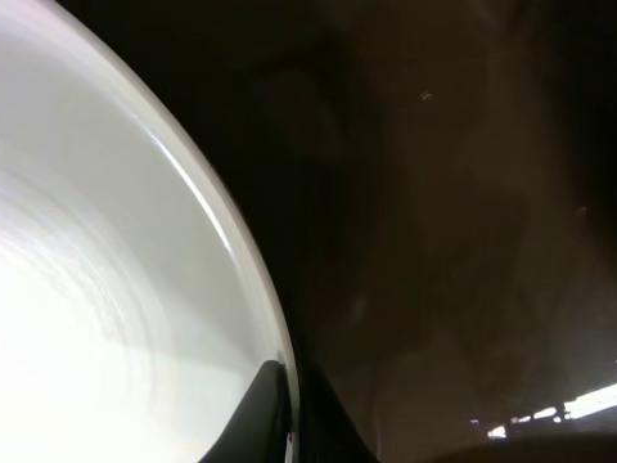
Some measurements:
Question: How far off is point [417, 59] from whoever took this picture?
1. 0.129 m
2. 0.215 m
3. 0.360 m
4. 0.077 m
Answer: 4

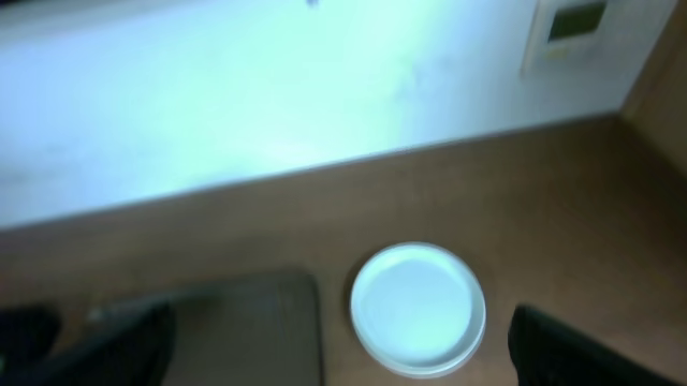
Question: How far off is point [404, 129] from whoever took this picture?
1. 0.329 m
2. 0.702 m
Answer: 2

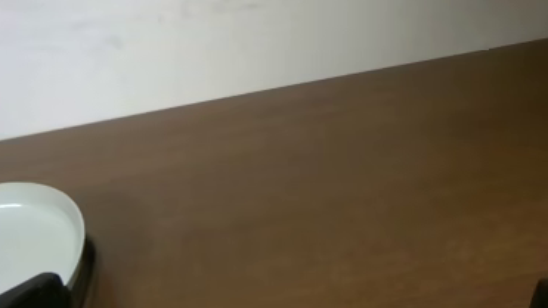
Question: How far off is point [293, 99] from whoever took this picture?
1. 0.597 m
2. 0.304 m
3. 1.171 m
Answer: 1

